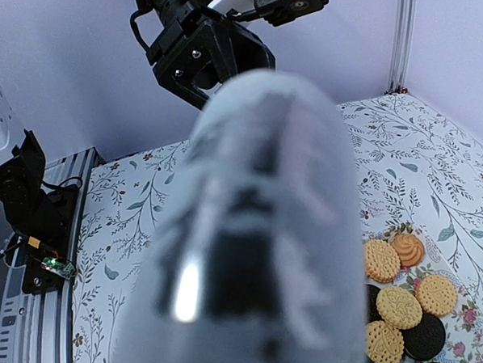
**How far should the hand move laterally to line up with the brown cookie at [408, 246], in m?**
Close to 0.160 m right.

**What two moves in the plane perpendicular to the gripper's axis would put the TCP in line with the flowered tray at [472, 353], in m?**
It's 0.206 m right and 0.137 m down in the gripper's frame.

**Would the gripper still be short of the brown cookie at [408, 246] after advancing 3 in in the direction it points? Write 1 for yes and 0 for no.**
1

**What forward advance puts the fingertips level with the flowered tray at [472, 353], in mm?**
24 mm ahead.

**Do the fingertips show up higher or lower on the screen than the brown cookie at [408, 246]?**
The fingertips are lower in the image.

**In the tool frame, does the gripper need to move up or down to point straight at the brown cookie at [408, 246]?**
In the gripper's own frame, the vertical direction toward the brown cookie at [408, 246] is down.

